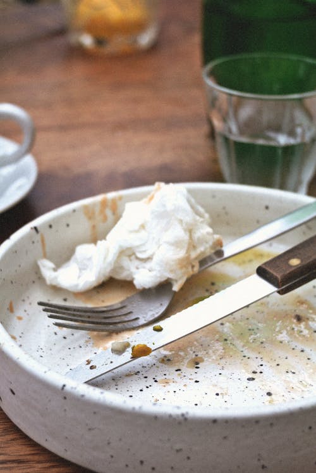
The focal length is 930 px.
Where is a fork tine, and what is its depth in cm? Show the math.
Pixel: (91, 320)
Opposite edges: (48, 318), (136, 320)
Span in pixels = sqrt((136 - 48)^2 + (320 - 318)^2) = 88 px
Actual span: about 4.6 cm
Depth = focal length * actual span / span in pixels = 930 * 4.6 / 88 = 48.6 cm
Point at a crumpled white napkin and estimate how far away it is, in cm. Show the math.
Pixel: (143, 245)
Opposite edges: (48, 283), (208, 218)
Span in pixels = sqrt((208 - 48)^2 + (283 - 218)^2) = 173 px
Actual span: about 9.6 cm
Depth = focal length * actual span / span in pixels = 930 * 9.6 / 173 = 51.6 cm
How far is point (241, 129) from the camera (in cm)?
66.6
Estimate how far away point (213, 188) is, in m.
0.571
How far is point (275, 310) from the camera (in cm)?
50.5
